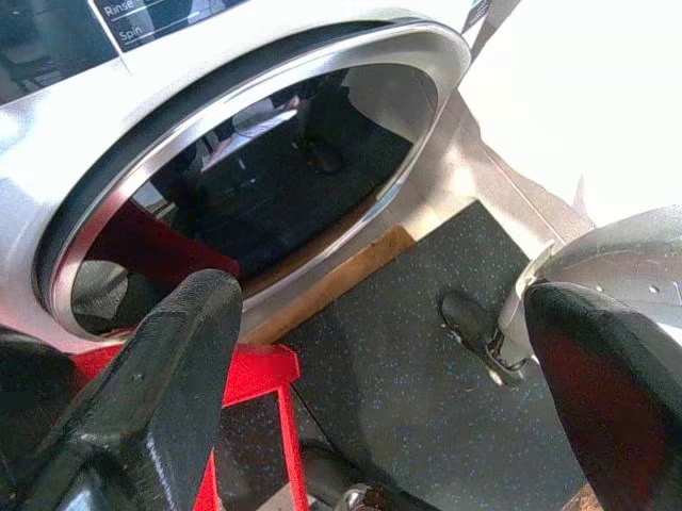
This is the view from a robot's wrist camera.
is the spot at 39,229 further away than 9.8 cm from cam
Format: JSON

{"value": true}

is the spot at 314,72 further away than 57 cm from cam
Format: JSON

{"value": false}

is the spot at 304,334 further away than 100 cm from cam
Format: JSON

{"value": false}

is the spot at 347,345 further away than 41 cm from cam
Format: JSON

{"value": true}

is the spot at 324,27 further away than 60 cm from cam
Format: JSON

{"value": false}

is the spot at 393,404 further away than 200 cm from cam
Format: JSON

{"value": false}

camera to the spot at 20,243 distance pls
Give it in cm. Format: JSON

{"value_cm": 24.3}

